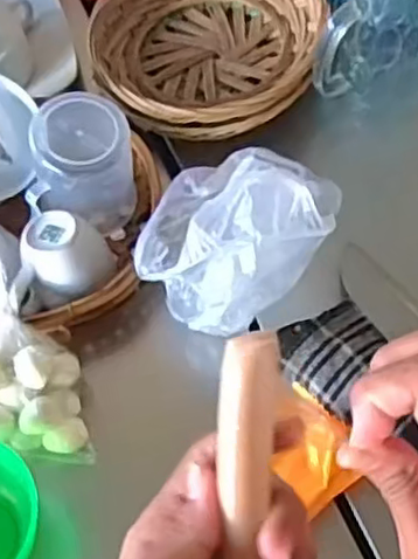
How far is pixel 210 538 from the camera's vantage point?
259 mm

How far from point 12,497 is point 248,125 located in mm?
335

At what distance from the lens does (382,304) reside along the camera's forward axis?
550 mm

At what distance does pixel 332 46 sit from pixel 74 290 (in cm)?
27.1

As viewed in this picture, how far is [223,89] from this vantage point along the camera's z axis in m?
0.660

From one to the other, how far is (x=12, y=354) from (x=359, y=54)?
1.160 ft

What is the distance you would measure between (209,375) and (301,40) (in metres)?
0.299

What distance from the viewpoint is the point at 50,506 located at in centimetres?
52.0

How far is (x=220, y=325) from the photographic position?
0.509 m

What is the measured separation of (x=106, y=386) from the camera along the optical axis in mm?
586

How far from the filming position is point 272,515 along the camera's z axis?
26.2 cm

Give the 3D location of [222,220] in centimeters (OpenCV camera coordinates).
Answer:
(1.0, -3.9, 52.9)

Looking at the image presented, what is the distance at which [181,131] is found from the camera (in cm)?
63.6

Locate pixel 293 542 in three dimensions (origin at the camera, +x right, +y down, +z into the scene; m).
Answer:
(0.030, 0.092, 0.266)

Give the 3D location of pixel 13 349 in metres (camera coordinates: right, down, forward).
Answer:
(-0.126, 0.046, 0.507)

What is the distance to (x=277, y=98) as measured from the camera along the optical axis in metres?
0.629
